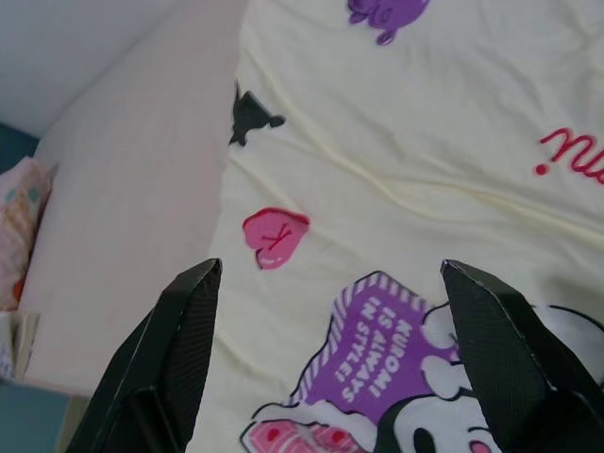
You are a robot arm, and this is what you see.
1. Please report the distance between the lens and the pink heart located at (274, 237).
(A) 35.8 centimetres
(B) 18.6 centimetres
A
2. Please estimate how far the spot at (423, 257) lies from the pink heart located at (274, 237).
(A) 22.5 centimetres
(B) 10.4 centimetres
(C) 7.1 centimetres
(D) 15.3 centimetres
D
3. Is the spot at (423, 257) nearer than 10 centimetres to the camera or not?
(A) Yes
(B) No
B
